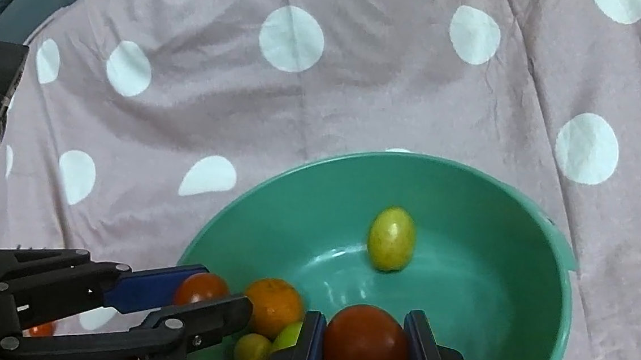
> If you spun the picture half a turn, which of the yellow-green fruit near x=391, y=237 or the red tomato near x=366, y=343 would sit higher in the frame?
The red tomato.
> Would a student be correct in claiming the camera is closer to the yellow-green fruit near x=391, y=237 than to the red tomato near x=366, y=343?
No.
> Under the convention that brightness falls off with distance from the lens in a depth image, which object shows up more dimly, the yellow-green fruit near x=391, y=237 or the red tomato near x=366, y=343?
The yellow-green fruit.
> If you guide a person sharing the camera's view toward the green bowl near x=536, y=272 by clock directions, with 12 straight ahead, is it closer to 9 o'clock or 3 o'clock?
3 o'clock.
> When the green bowl near x=536, y=272 is dragged toward the photo's centre, which side of it trails, right or left?
Right.
